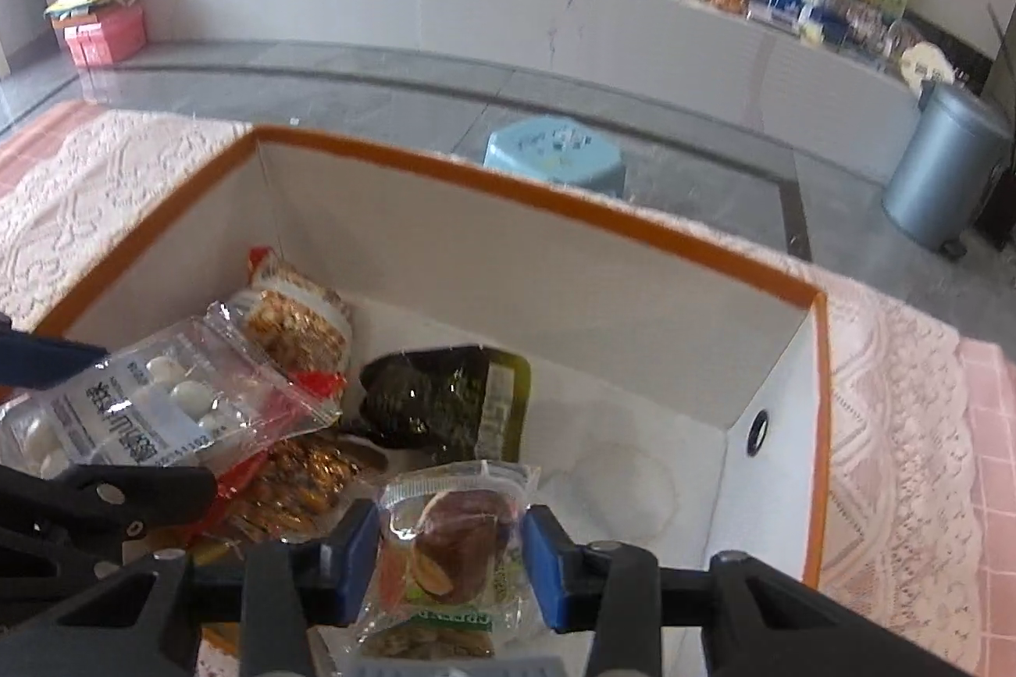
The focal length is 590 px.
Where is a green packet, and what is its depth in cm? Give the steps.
Location: (454, 404)
Endpoints: (364, 388), (525, 415)
Size in pixels = sqrt((525 - 364)^2 + (415 - 388)^2) = 163 px
Actual size ≈ 8.1 cm
Distance = focal length * actual size / size in pixels = 590 * 8.1 / 163 = 29.3 cm
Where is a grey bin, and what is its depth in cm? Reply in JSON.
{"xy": [936, 190], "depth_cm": 98.7}
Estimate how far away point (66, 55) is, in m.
1.750
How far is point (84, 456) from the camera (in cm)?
14.7
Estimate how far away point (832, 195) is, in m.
1.171
